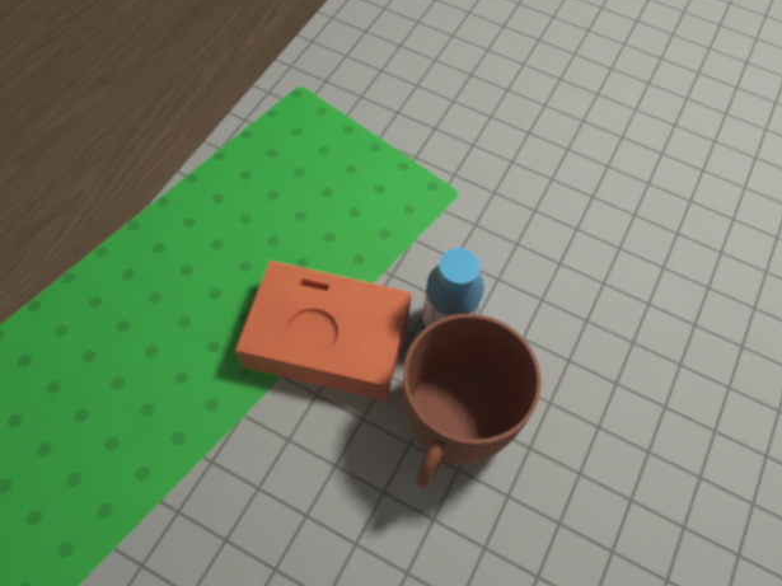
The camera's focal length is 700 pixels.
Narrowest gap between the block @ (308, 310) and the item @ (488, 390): 1.3 cm
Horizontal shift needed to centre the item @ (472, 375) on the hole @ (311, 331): 13.0 cm
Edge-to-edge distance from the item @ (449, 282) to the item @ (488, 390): 1.1 cm
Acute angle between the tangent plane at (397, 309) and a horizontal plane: 0°
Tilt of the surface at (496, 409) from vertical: 90°
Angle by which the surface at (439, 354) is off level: 84°
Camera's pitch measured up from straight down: 28°
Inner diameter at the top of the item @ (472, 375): 9.0 cm
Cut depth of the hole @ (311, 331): 0.5 cm
